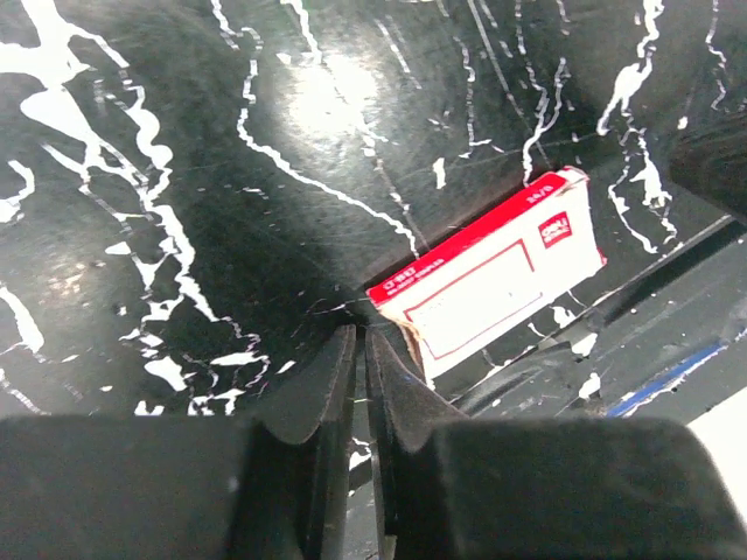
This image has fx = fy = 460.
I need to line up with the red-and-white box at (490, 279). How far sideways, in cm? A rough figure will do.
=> right: 4 centimeters
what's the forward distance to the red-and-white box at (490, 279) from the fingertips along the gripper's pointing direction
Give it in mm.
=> 9 millimeters
